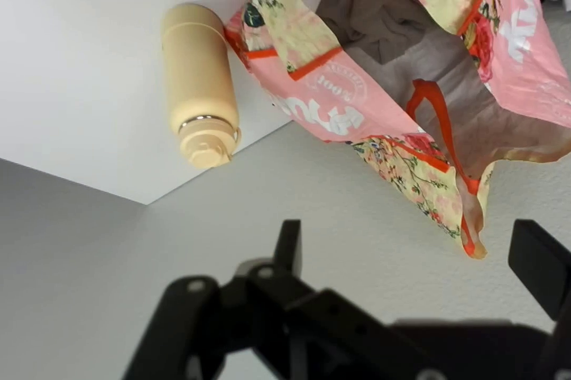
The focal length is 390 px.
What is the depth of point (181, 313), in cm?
9.6
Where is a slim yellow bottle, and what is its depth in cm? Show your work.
Location: (200, 94)
Opposite edges: (166, 90), (231, 80)
Apparent span = √((231 - 166)² + (90 - 80)²) = 66 px
True span ≈ 8.8 cm
Distance = focal length × true span / apparent span = 390 × 8.8 / 66 = 52.0 cm
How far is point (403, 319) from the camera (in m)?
0.60
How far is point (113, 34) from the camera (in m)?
0.58
